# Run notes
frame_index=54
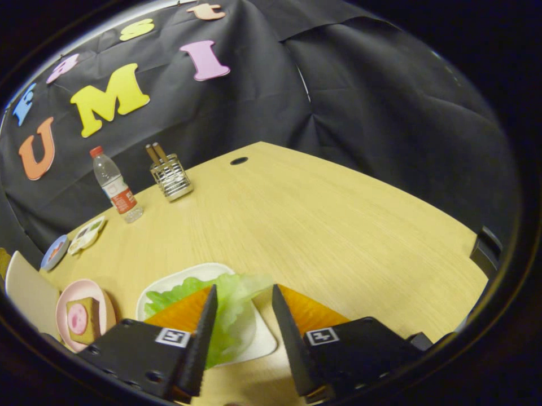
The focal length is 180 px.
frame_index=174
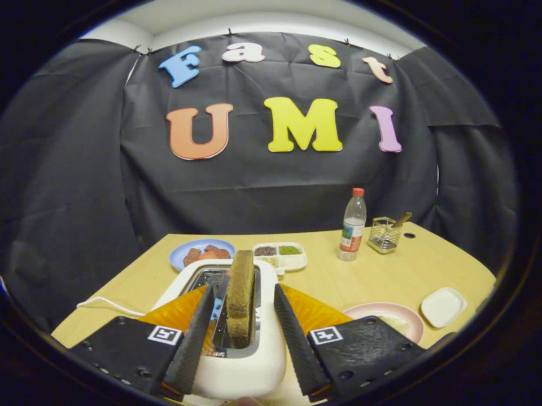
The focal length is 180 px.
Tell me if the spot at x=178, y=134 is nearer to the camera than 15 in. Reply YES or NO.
NO
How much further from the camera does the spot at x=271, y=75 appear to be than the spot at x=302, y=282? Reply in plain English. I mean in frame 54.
The spot at x=271, y=75 is 20.3 in farther back.
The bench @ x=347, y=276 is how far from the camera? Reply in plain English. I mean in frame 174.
16.3 in, roughly.
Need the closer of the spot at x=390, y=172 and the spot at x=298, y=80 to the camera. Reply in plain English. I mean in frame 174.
The spot at x=298, y=80 is the nearer one.
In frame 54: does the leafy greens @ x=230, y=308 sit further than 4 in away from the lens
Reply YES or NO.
YES
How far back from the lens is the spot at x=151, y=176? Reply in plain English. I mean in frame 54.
Roughly 26.8 in.
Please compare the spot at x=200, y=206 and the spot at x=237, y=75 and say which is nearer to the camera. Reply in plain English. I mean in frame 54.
I'd say the spot at x=200, y=206.
